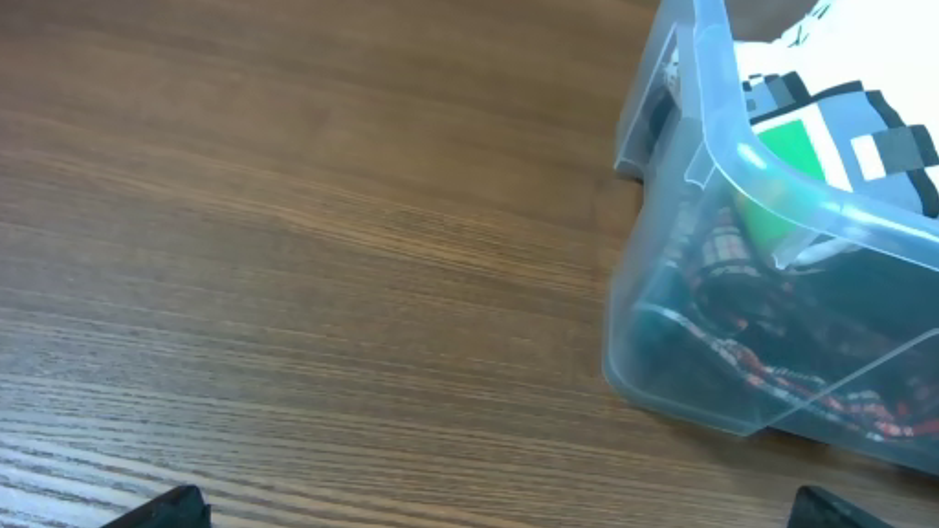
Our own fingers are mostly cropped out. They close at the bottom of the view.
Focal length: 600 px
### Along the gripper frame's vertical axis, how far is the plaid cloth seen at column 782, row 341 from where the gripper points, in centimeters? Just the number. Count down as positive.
3.5

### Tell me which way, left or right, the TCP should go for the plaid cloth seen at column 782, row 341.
right

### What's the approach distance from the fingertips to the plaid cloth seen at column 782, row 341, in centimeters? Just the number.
11.9

